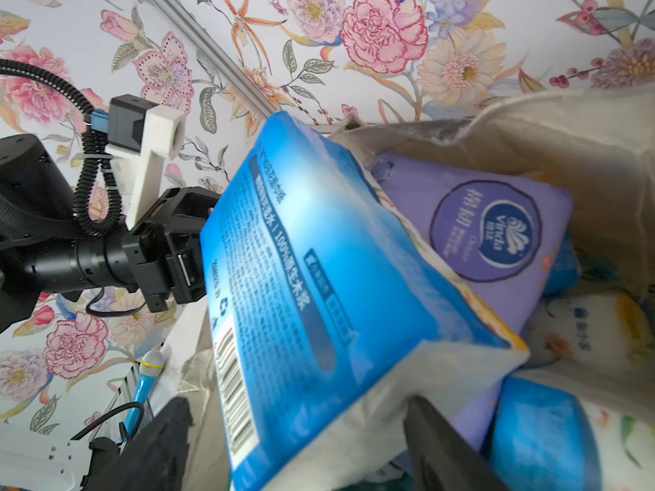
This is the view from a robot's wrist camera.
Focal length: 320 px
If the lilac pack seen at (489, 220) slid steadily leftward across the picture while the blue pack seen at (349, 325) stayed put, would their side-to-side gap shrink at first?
Yes.

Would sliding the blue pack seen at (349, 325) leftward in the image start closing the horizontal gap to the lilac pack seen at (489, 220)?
No.

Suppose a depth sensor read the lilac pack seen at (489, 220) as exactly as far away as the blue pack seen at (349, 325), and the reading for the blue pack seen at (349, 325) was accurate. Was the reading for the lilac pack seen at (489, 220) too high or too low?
Too low.

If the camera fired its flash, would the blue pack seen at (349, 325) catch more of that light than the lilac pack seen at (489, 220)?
Yes.

